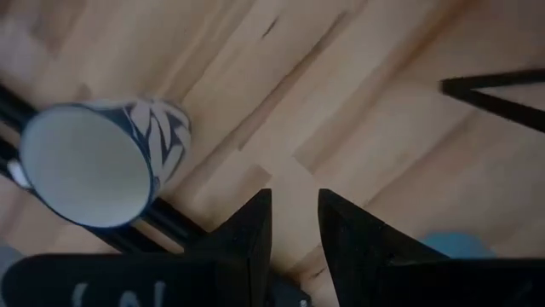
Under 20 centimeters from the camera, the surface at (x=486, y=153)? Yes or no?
no

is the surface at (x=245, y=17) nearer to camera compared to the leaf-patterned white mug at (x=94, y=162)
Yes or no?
no

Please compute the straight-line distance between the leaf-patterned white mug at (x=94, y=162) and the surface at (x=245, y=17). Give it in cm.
16.1

